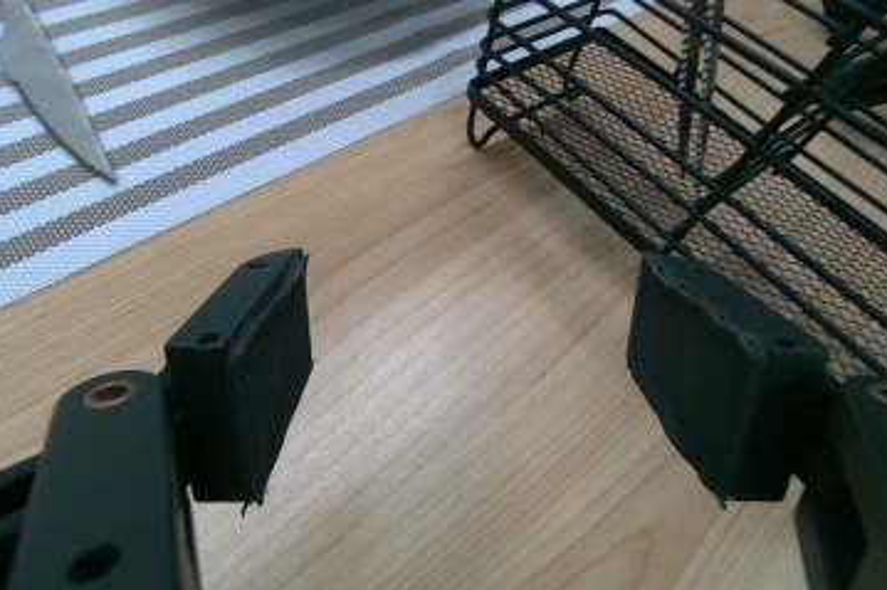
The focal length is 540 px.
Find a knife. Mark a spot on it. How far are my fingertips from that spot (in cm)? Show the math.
Where the fingertips would meet: at (485, 327), depth ≈ 11.2 cm
Knife: at (23, 53), depth ≈ 22.8 cm
Forward = object depth − fingertip depth = 22.8 − 11.2 = 11.6 cm
Right of the fingertips ≈ -18.7 cm
Down from the fingertips ≈ -11.1 cm
Total distance = √(forward² + right² + down²) = √(11.6² + (-18.7)² + (-11.1)²) = 24.6 cm
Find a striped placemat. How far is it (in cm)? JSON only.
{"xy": [231, 87], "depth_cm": 23.5}
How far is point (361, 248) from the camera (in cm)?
19.7
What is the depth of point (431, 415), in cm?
16.6
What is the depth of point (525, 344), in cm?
18.3
